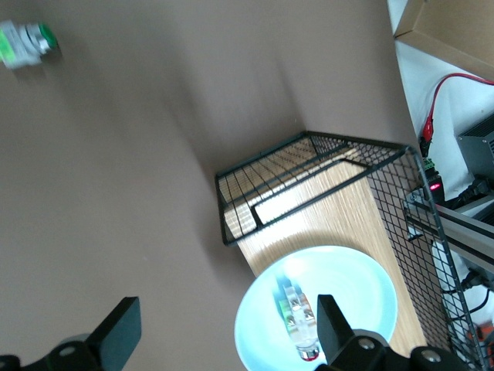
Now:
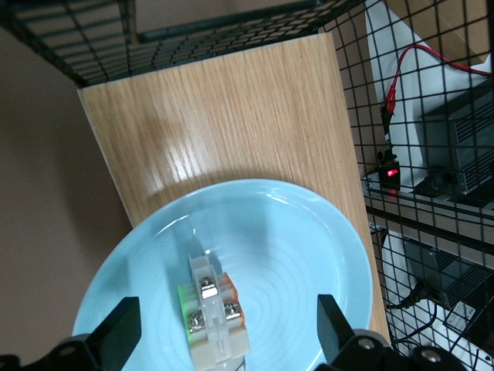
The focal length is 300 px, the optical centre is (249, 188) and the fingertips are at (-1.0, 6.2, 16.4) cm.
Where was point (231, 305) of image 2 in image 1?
[308, 313]
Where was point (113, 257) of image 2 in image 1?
[248, 294]
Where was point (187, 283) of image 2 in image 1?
[284, 299]
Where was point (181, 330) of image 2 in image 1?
[284, 324]
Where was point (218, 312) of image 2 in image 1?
[301, 317]
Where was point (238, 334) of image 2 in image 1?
[313, 327]
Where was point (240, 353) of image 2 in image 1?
[315, 336]
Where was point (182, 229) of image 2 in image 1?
[279, 274]
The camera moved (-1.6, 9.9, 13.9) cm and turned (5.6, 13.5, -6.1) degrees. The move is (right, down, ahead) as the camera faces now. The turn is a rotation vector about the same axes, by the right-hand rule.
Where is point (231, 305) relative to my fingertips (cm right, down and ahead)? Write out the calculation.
Match in image 1: (308, 313)
Lens distortion: small
Without the rotation = (308, 313) rotated by (-5.6, -13.5, 6.1) degrees = (222, 349)
Disparity in y = 349 - 305 = 44 px
Pixels from centre = 349 - 188 = 161 px
Depth = (focal length * move down - pixels from centre * move ahead) / disparity = (300 * 9.9 - 161 * 13.9) / 44 = (2970 - 2237.9) / 44 = 732.1 / 44 = 16.6 cm
Right of the camera = (x - centre x) * depth / focal length = (231 - 249) * 16.6 / 300 = -1.0 cm
Down from the camera = (y - centre y) * depth / focal length = (305 - 188) * 16.6 / 300 = 6.5 cm
Offset = (right, down, depth) - fingertips = (-1.0, 6.5, 16.6) - (-1.0, 6.2, 16.4) = (0.0, 0.3, 0.2) cm
If I closed now, would that point be between the fingertips? yes
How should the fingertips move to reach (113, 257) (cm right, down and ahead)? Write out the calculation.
Match in image 1: (248, 294)
Lens distortion: small
Without the rotation = (248, 294) rotated by (-5.6, -13.5, 6.1) degrees = (160, 328)
Disparity in y = 328 - 257 = 71 px
Pixels from centre = 328 - 188 = 140 px
Depth = (focal length * move down - pixels from centre * move ahead) / disparity = (300 * 9.9 - 140 * 13.9) / 71 = (2970 - 1946) / 71 = 1024 / 71 = 14.4 cm
Right of the camera = (x - centre x) * depth / focal length = (113 - 249) * 14.4 / 300 = -6.5 cm
Down from the camera = (y - centre y) * depth / focal length = (257 - 188) * 14.4 / 300 = 3.3 cm
Offset = (right, down, depth) - fingertips = (-6.5, 3.3, 14.4) - (-1.0, 6.2, 16.4) = (-5.5, -2.9, -2.0) cm
If I closed now, would that point be between the fingertips? no
